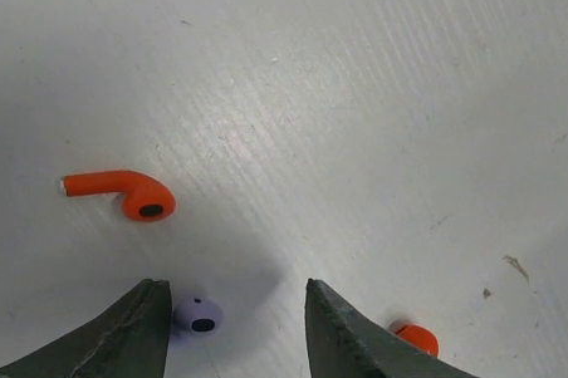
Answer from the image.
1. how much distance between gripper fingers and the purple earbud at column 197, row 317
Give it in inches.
I estimate 0.6 inches.
